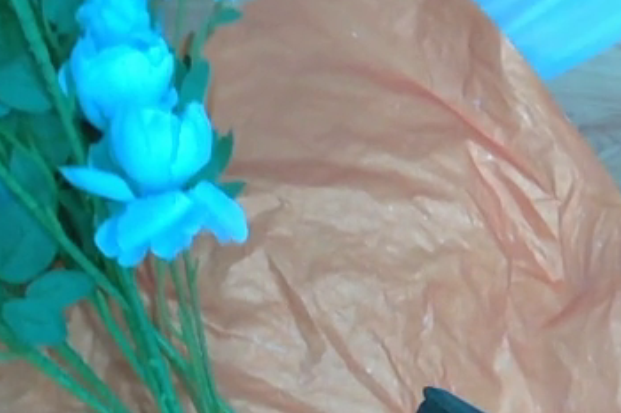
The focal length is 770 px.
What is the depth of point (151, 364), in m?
0.36
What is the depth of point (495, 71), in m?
0.42
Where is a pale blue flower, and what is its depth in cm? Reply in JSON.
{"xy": [121, 77], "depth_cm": 31.2}
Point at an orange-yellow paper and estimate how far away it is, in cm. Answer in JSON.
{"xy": [439, 268], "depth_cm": 42.2}
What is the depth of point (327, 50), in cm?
43.6
